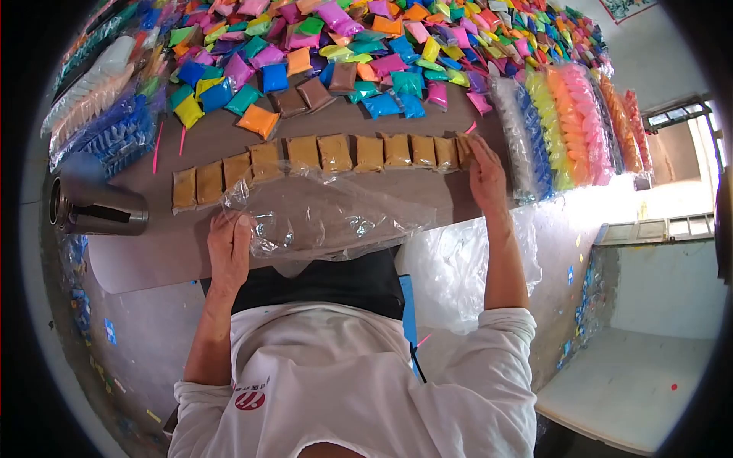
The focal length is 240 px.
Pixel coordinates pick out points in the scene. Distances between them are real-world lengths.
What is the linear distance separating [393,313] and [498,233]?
0.832 feet

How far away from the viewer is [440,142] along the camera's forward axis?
1.368 feet

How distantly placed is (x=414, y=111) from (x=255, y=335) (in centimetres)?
50.3

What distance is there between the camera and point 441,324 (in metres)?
0.649

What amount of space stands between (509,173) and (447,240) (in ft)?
0.769

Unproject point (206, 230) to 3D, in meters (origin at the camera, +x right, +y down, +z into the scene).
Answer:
(-0.275, 0.008, 0.302)

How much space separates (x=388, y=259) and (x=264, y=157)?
30.6 cm

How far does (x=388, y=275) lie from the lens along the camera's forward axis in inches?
18.50

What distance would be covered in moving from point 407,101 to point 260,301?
1.573ft

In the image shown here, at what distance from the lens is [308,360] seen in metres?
0.271

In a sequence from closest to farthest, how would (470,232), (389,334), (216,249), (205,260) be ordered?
(216,249)
(205,260)
(389,334)
(470,232)

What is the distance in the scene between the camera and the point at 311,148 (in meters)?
0.352

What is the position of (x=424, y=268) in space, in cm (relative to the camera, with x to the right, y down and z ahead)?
(13.1, 11.9, 63.9)

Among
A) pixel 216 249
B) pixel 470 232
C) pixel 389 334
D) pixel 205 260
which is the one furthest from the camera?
pixel 470 232

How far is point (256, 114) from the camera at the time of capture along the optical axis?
1.031 feet

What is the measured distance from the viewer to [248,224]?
0.284 metres

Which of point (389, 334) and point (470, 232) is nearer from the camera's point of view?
point (389, 334)

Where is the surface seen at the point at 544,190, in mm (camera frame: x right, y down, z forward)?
(353, -74, 399)

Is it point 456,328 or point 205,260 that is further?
point 456,328

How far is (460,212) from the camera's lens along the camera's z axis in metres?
0.428

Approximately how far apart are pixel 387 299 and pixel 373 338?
0.337ft

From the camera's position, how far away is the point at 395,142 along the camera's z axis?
390 mm
